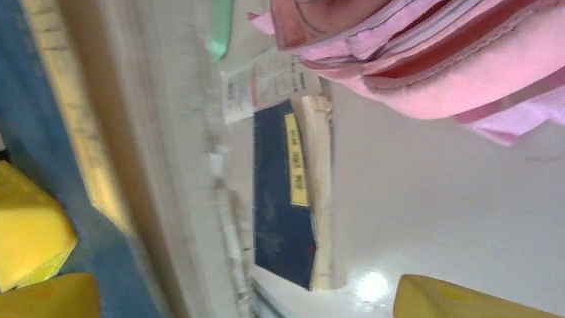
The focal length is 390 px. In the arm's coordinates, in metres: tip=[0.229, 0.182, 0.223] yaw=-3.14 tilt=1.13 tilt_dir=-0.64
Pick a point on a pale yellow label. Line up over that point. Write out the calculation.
Pale yellow label: pixel (296, 156)
Spot straight below the gripper: right of the picture
Offset right in the picture ≈ -0.232 m
Offset up in the picture ≈ 0.060 m
Picture right, in the arm's axes = (cos(yaw), sin(yaw)) = (cos(-3.14), sin(-3.14)) = (-1.000, -0.002)
Picture up, in the arm's axes = (-sin(yaw), cos(yaw)) = (0.002, -1.000)
Move = offset right × picture right + offset up × picture up = -0.232 × (-1.000, -0.002) + 0.060 × (0.002, -1.000) = (0.232, -0.060) m
Target = tip + move = (0.229, 0.182) + (0.232, -0.060) = (0.461, 0.122) m
Length of the move = √(0.232² + (-0.060)²) = 0.240 m
Lined up to begin with (within 0.02 m)? 0.240 ≥ 0.02, so no
